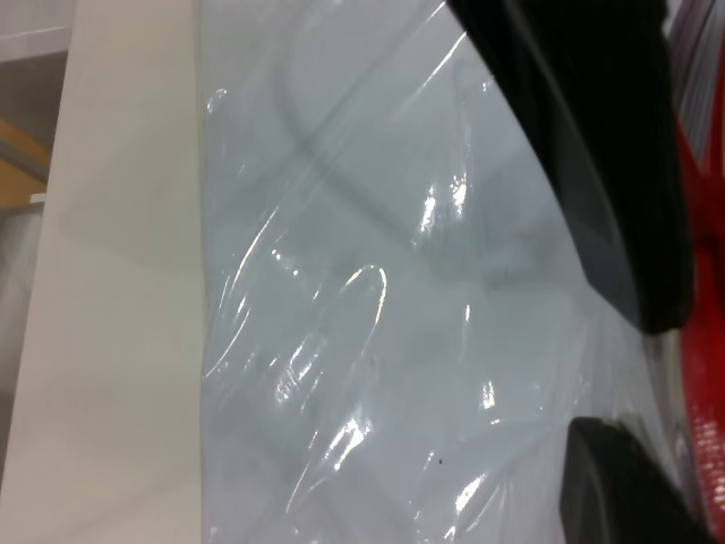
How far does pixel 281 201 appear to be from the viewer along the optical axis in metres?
0.28

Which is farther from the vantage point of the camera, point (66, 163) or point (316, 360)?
point (66, 163)

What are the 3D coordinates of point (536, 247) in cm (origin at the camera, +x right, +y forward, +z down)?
(6.4, 24.4, -1.1)

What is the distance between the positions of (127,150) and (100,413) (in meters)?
0.12

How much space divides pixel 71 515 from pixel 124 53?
0.21 meters

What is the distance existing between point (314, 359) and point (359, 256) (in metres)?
0.04

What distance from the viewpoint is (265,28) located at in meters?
0.31

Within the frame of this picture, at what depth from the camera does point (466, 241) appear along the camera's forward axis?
0.25m

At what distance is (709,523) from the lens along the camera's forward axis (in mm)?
109

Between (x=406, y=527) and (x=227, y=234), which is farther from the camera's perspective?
(x=227, y=234)

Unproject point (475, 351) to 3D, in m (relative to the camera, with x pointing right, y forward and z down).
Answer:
(0.042, 0.241, 0.026)

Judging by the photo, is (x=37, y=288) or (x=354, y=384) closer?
(x=354, y=384)

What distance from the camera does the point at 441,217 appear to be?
0.26 m

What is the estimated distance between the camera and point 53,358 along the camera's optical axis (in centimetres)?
29.9

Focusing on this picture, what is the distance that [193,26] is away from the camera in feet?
1.07

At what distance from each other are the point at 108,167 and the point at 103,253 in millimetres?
42

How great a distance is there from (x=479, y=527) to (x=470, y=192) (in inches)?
4.65

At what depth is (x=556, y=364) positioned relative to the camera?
23.1 centimetres

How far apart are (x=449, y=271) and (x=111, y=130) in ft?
0.58

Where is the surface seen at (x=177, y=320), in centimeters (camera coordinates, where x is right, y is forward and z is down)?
(-7.4, 28.4, 1.7)

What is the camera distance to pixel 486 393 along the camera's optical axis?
23.6cm
